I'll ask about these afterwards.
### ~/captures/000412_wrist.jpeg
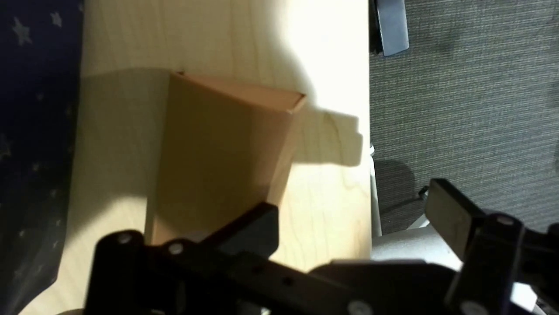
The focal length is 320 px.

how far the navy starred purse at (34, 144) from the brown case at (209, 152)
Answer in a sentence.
The Euclidean distance from the navy starred purse at (34, 144) to the brown case at (209, 152) measures 7.0 cm.
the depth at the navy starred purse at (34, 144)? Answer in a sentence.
Measured from the camera, the navy starred purse at (34, 144) is 12.9 cm away.
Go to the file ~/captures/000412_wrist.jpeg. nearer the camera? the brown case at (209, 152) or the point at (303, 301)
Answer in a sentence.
The brown case at (209, 152) and the point at (303, 301) differ in depth, and the closer of them is the point at (303, 301).
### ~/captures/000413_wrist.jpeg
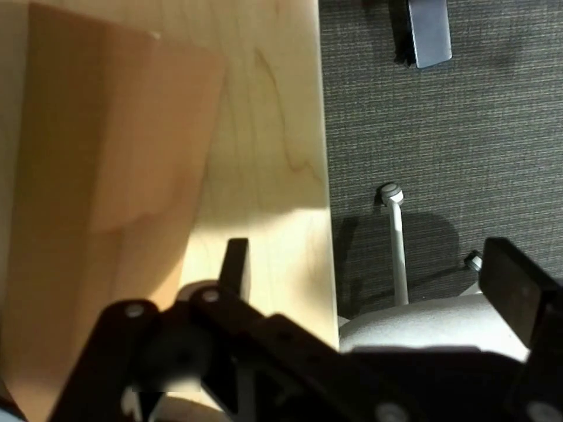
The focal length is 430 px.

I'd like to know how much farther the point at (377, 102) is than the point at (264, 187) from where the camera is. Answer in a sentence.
Depth-wise, the point at (377, 102) exceeds the point at (264, 187) by 79.1 cm.
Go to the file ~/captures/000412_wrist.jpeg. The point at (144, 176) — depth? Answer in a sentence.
The point at (144, 176) lies at roughly 18.3 cm from the camera.
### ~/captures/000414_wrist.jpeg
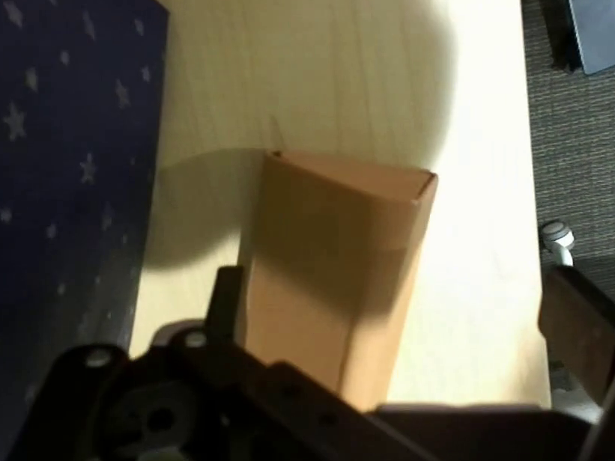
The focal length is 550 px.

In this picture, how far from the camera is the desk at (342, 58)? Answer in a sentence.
Measured from the camera, the desk at (342, 58) is 21.9 cm away.
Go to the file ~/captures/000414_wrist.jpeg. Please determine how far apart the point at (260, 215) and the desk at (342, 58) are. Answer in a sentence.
The estimated distance from the desk at (342, 58) to the point at (260, 215) is 7.0 cm.
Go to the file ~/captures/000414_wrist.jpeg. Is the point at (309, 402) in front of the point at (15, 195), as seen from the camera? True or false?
true
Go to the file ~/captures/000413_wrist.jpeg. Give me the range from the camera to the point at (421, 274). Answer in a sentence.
The estimated depth of the point at (421, 274) from the camera is 119.3 cm.
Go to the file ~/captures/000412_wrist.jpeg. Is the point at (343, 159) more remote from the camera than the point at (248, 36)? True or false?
true
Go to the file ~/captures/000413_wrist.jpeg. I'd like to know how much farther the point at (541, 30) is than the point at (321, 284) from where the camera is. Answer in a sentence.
The range offset of the point at (541, 30) beyond the point at (321, 284) is 76.8 cm.
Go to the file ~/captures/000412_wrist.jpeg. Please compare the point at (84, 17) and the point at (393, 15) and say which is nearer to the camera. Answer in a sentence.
When the point at (84, 17) and the point at (393, 15) are compared by distance to the camera, the closer is the point at (84, 17).
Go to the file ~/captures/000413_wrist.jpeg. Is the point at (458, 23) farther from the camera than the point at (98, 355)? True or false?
true
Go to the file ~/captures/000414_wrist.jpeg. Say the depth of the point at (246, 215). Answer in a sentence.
The point at (246, 215) has a depth from the camera of 23.7 cm.
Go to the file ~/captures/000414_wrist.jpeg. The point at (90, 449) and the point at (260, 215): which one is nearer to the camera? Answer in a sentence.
For the point at (90, 449) versus the point at (260, 215), closer to the camera is the point at (90, 449).
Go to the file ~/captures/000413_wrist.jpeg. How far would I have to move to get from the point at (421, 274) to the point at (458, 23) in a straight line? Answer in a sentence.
From the point at (421, 274) to the point at (458, 23) it is 64.2 cm.
